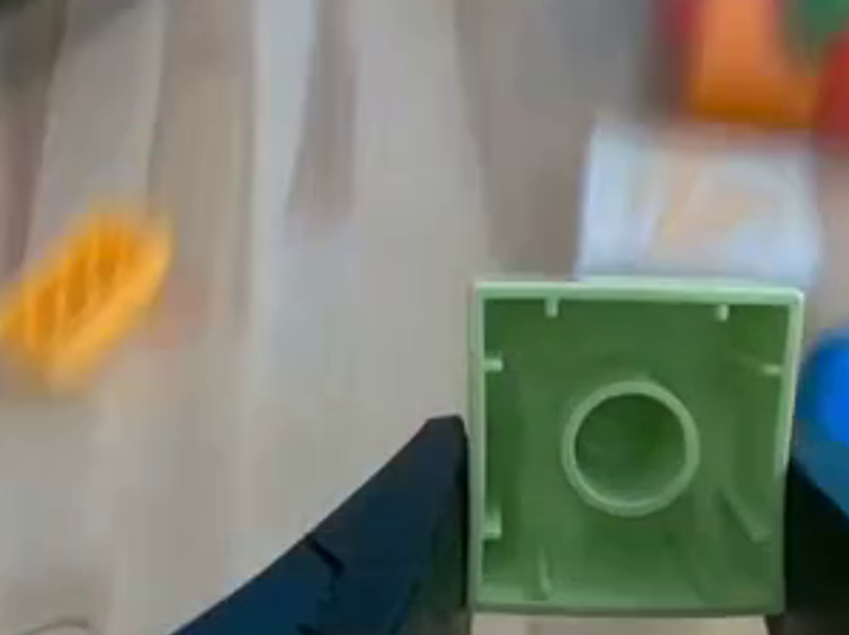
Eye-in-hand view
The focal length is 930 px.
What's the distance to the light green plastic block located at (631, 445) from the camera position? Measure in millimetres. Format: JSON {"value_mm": 92}
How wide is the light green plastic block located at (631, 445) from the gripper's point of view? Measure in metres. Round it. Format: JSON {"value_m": 0.03}
